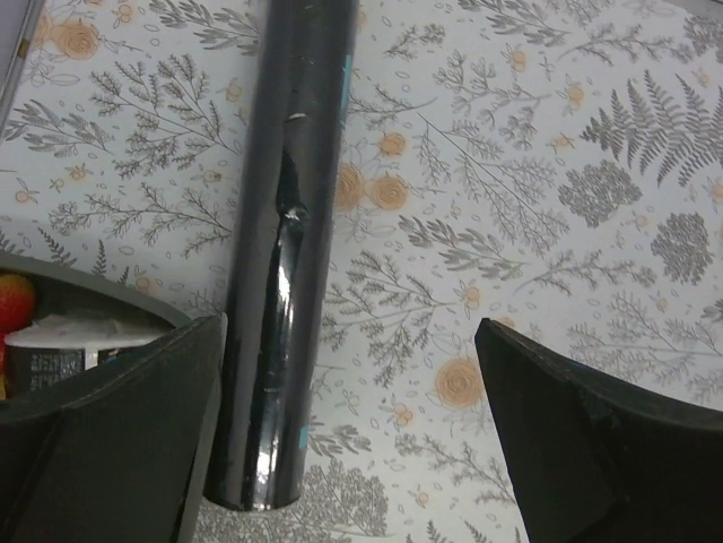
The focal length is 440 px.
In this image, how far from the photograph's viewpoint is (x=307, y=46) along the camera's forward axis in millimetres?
286

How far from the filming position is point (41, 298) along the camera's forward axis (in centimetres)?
30.4

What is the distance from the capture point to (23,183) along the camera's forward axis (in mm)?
320

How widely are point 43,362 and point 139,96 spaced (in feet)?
0.687

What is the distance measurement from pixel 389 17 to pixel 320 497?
0.382 metres

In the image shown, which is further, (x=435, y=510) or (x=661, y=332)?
(x=661, y=332)

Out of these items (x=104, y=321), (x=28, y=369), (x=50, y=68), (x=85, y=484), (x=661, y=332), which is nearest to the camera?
(x=85, y=484)

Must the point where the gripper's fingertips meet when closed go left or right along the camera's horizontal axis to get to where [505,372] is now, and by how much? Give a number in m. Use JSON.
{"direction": "right", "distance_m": 0.045}

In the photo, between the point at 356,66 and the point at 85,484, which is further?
the point at 356,66

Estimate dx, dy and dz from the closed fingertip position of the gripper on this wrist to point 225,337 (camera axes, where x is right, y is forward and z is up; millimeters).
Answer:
(-81, 138, -22)

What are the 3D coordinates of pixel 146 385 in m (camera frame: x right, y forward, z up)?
(-0.046, 0.098, -0.024)

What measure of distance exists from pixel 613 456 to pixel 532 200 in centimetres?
32.2

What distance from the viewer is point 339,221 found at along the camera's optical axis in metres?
0.346

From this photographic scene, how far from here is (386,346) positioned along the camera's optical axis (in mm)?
345

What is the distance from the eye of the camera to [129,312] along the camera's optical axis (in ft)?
0.940

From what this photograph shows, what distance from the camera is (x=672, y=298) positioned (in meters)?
0.375

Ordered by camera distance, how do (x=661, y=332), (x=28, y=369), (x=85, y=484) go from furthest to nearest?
(x=661, y=332)
(x=28, y=369)
(x=85, y=484)

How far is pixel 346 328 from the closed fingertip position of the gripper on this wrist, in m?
0.195

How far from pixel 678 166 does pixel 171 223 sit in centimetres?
42.6

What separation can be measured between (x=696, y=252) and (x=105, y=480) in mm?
459

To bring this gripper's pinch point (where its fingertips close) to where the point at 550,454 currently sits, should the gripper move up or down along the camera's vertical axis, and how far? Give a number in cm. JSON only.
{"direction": "down", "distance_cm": 2.1}

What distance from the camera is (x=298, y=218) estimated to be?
0.918 ft

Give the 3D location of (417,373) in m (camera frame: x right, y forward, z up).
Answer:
(0.051, 0.347, -0.077)

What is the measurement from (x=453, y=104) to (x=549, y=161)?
93mm

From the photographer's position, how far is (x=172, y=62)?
336 millimetres

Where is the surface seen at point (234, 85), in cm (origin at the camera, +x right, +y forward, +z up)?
(-9.1, 34.1, 14.7)

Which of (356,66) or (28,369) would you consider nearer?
(28,369)
